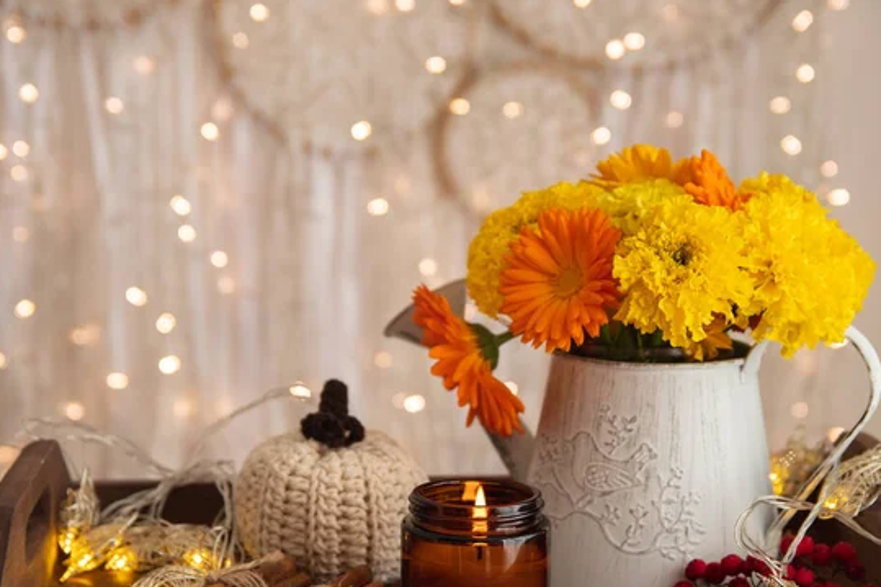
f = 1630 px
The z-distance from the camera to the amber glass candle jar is 76 centimetres.
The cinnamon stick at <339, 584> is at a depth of 81 centimetres.
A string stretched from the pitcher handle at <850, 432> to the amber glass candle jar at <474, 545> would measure 21 centimetres.
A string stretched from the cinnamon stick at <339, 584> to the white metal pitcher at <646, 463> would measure 16 centimetres.
